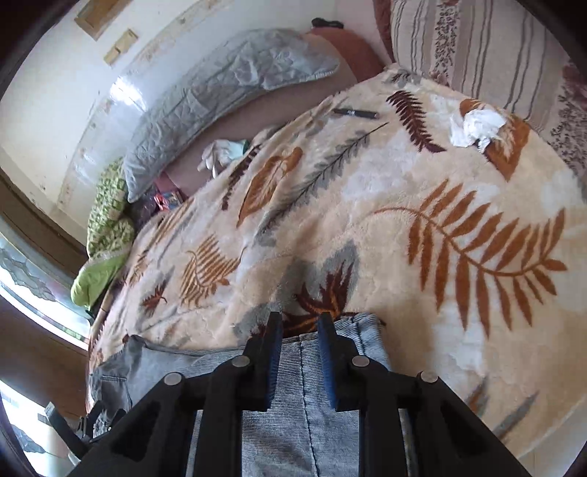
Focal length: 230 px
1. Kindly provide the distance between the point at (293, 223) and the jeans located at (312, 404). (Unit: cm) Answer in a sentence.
My estimate is 19.2 centimeters.
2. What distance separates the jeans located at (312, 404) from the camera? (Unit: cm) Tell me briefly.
Roughly 12.3 centimeters from the viewpoint.
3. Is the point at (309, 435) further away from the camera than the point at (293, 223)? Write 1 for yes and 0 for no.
0
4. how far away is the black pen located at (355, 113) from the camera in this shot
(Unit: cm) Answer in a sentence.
I'd estimate 35.8 centimeters.
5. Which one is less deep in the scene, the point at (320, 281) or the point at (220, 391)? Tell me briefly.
Looks like the point at (220, 391).
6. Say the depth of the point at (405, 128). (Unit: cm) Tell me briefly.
Depth: 26.7 centimeters.
